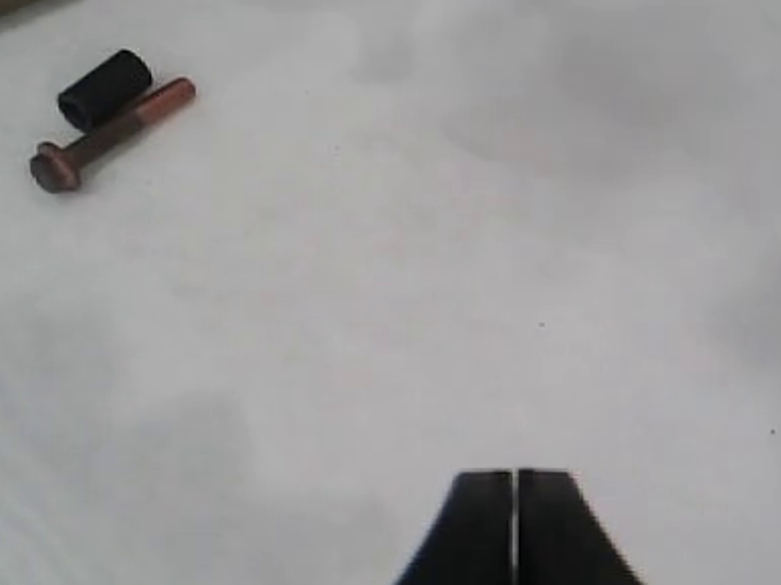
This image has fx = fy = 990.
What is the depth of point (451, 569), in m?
0.091
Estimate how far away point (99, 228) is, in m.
0.374
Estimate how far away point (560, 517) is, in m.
0.101
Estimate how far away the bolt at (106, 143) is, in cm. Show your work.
Physical size: about 6.7 cm
Opposite edges: (34, 178), (185, 106)
Apparent size = sqrt((185 - 34)^2 + (178 - 106)^2) = 167 px
Depth = focal length * physical size / apparent size = 990 * 6.7 / 167 = 39.7 cm
